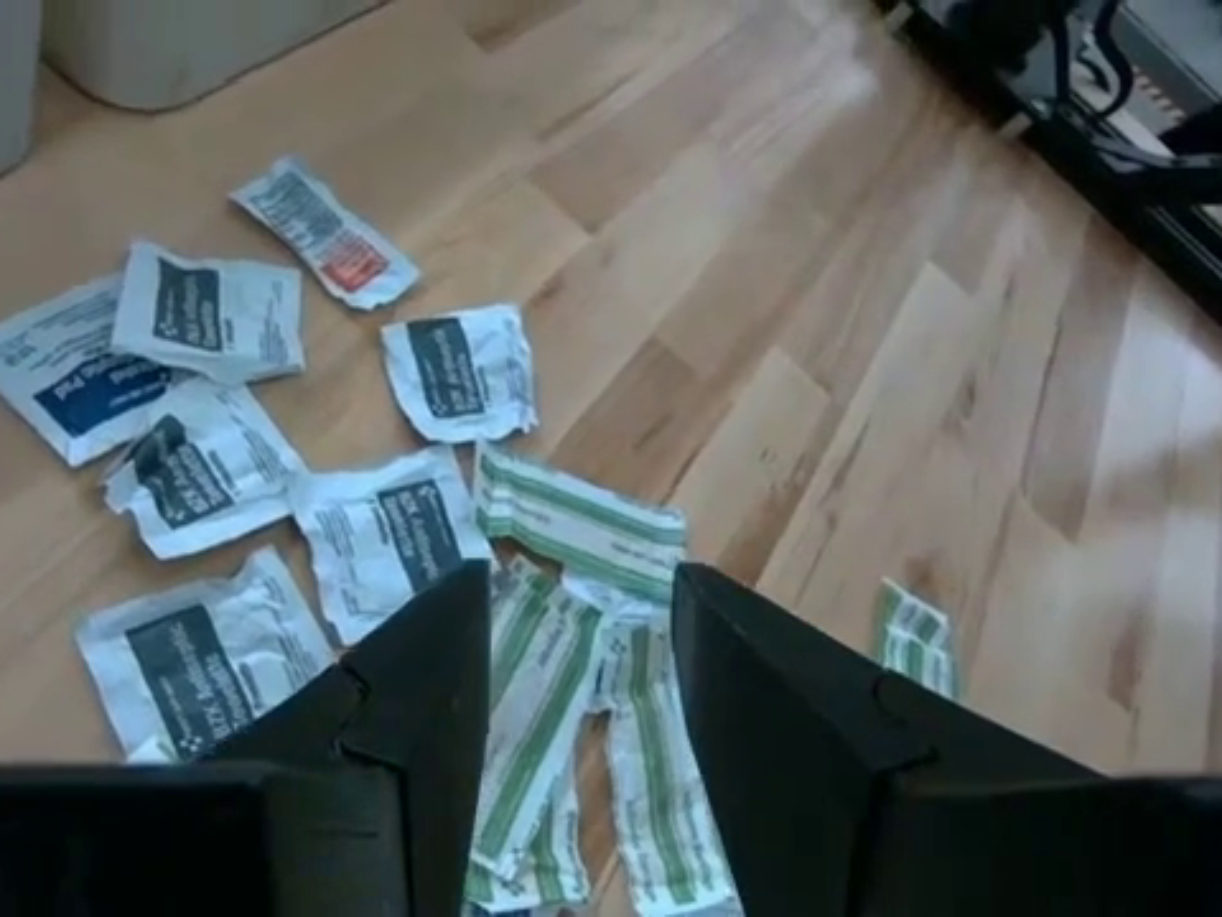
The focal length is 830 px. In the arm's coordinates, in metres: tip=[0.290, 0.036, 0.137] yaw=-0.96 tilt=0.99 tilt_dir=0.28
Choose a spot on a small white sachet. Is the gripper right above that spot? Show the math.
Small white sachet: at (459, 355)
Going straight down, the gripper lands at: (319, 788)
Gap right in the picture ~ 0.028 m
Gap up in the picture ~ 0.141 m
Picture right, in the arm's axes = (cos(yaw), sin(yaw)) = (cos(-0.96), sin(-0.96)) = (0.574, -0.819)
Picture up, in the arm's axes = (-sin(yaw), cos(yaw)) = (0.819, 0.574)
Move = gap right * picture right + gap up * picture up = 0.028 * (0.574, -0.819) + 0.141 * (0.819, 0.574) = (0.132, 0.058) m
New position = tip + move = (0.290, 0.036) + (0.132, 0.058) = (0.422, 0.094) m
Distance to move = sqrt(0.132**2 + 0.058**2) = 0.144 m
Lined up (within 0.02 m)? 0.144 >= 0.02, so no
